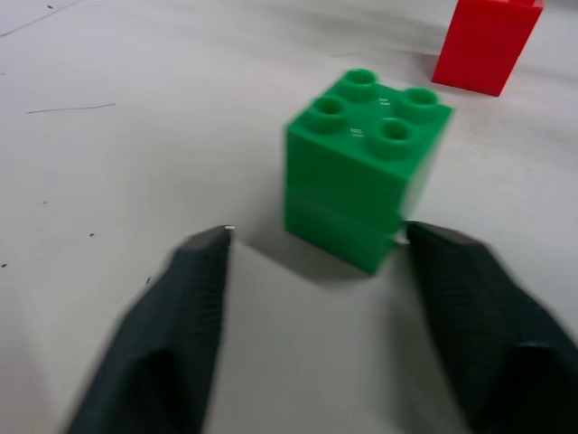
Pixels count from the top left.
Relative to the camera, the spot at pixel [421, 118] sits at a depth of 8.1 centimetres.
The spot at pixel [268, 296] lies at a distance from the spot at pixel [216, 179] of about 4.7 centimetres.
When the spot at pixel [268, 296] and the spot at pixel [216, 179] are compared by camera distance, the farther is the spot at pixel [216, 179].
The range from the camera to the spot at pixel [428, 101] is 8.4 centimetres.
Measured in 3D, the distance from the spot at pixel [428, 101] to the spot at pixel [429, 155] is 1.4 centimetres.
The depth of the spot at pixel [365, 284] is 9.6 centimetres.
